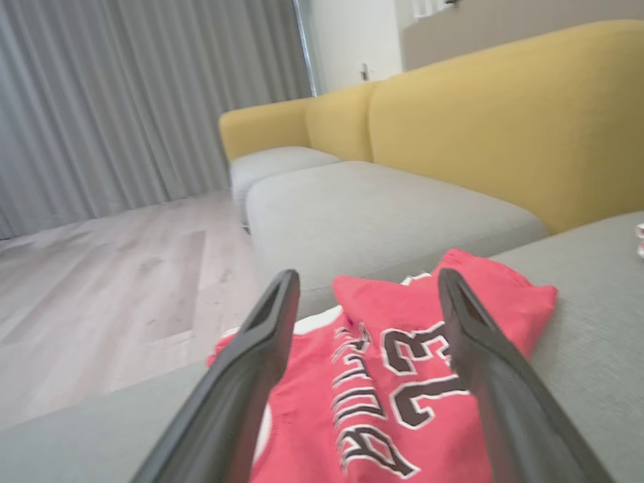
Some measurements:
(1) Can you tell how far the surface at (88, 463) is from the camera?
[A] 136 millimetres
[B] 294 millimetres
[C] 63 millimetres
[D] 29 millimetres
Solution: B
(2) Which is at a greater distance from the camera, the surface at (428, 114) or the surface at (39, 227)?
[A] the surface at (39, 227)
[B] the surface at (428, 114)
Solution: A
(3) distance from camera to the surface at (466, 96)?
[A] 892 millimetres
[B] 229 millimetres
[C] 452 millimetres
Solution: A
